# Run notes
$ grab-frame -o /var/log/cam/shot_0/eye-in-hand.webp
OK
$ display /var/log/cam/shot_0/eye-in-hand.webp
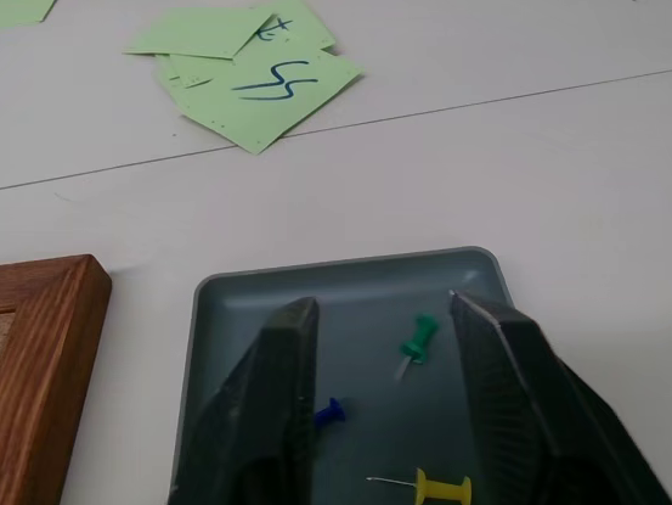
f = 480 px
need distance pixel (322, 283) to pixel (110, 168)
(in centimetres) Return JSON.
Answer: {"estimate_cm": 13.0}
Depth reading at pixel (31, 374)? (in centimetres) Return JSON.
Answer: {"estimate_cm": 14.0}
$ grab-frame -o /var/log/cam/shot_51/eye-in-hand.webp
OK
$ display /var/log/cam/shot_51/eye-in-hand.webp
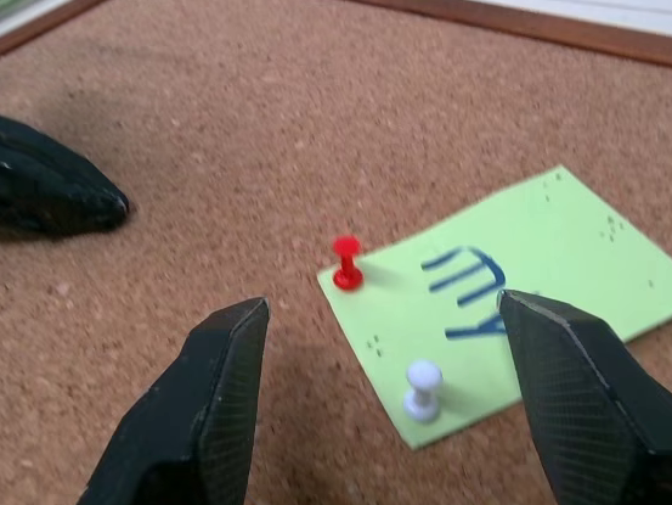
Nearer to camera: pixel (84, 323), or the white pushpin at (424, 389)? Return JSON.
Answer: {"estimate": "white pushpin at (424, 389)"}
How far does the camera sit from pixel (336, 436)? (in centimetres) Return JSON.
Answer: {"estimate_cm": 10.1}
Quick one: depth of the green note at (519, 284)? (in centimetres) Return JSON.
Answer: {"estimate_cm": 11.8}
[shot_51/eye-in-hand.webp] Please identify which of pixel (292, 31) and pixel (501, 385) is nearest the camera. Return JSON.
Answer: {"estimate": "pixel (501, 385)"}
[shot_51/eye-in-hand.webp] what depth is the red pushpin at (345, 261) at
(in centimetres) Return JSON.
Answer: {"estimate_cm": 11.8}
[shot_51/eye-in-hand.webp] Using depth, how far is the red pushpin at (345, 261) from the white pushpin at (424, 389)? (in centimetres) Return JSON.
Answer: {"estimate_cm": 3.8}
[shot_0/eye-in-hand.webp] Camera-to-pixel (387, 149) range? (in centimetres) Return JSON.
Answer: {"estimate_cm": 22.2}
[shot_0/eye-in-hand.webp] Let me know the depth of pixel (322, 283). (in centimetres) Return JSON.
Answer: {"estimate_cm": 16.9}
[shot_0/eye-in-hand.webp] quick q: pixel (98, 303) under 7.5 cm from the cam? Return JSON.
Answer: {"estimate": false}
